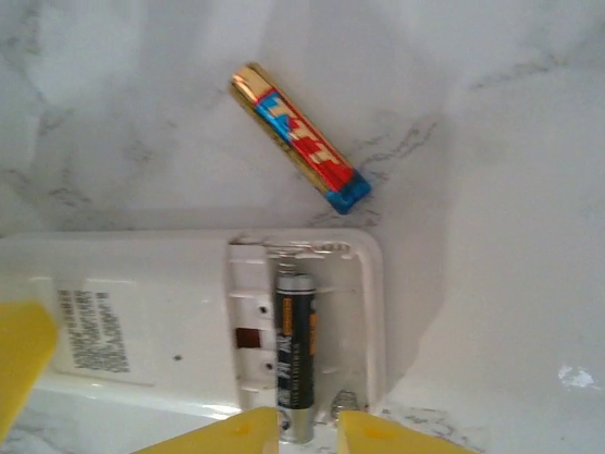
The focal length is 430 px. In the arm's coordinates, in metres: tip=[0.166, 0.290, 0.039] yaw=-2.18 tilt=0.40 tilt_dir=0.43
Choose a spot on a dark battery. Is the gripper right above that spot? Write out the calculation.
Dark battery: pixel (296, 348)
Going straight down, the gripper lands at: (334, 388)
Gap right in the image ≈ -0.008 m
Gap up in the image ≈ 0.011 m
Image right, in the arm's axes = (cos(yaw), sin(yaw)) = (cos(-2.18), sin(-2.18)) = (-0.572, -0.820)
Image up, in the arm's axes = (-sin(yaw), cos(yaw)) = (0.820, -0.572)
Move = gap right · image right + gap up · image up = -0.008 · (-0.572, -0.820) + 0.011 · (0.820, -0.572) = (0.014, 0.000) m
New position = tip + move = (0.166, 0.290) + (0.014, 0.000) = (0.180, 0.290) m
Length of the move = √(0.014² + 0.000²) = 0.014 m
Lined up (within 0.02 m)? 0.014 < 0.02, so yes
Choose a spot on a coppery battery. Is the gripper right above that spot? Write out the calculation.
Coppery battery: pixel (297, 135)
Going straight down, the gripper lands at: (334, 388)
Gap right in the image ≈ -0.009 m
Gap up in the image ≈ 0.062 m
Image right, in the arm's axes = (cos(yaw), sin(yaw)) = (cos(-2.18), sin(-2.18)) = (-0.572, -0.820)
Image up, in the arm's axes = (-sin(yaw), cos(yaw)) = (0.820, -0.572)
Move = gap right · image right + gap up · image up = -0.009 · (-0.572, -0.820) + 0.062 · (0.820, -0.572) = (0.056, -0.028) m
New position = tip + move = (0.166, 0.290) + (0.056, -0.028) = (0.222, 0.262) m
Length of the move = √(0.056² + (-0.028)²) = 0.063 m
Lined up (within 0.02 m)? 0.063 ≥ 0.02, so no
